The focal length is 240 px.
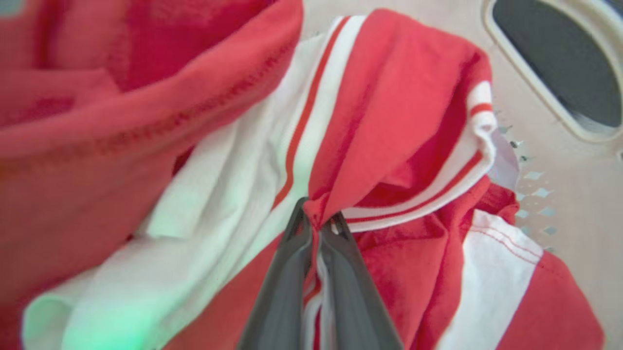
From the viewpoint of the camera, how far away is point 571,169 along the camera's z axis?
0.424ft

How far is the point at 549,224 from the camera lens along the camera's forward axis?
142mm

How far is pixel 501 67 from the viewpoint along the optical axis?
12.7 centimetres

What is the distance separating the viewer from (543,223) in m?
0.144

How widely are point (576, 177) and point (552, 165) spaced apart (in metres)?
0.013

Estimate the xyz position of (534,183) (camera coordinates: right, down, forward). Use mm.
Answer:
(140, -2, 146)

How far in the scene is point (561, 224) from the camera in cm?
13.7

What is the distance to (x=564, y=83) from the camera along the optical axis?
264 millimetres

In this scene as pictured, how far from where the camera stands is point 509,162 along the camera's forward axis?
0.150 meters

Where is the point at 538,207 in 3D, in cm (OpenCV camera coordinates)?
(14.4, 1.4, 14.6)

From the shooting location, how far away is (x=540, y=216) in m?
0.146

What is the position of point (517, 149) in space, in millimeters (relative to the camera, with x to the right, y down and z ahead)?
(128, -23, 145)

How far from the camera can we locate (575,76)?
24.8 centimetres
